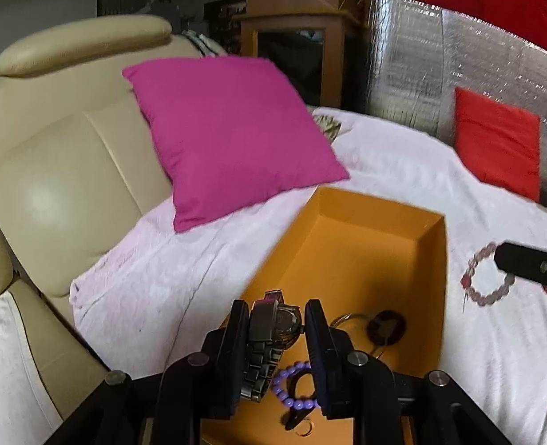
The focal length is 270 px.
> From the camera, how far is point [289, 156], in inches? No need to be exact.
20 in
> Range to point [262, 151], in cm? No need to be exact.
48 cm
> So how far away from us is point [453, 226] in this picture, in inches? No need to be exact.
17 in
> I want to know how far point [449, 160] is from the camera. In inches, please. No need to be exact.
24 in
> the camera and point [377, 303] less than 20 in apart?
Yes
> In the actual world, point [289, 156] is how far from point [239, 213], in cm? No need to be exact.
15 cm
